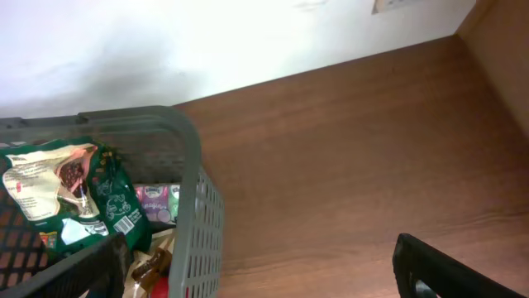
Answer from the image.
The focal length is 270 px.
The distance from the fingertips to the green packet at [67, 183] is 41.8 cm.
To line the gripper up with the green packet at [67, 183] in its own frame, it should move 29.2 cm to the left and 14.1 cm down.
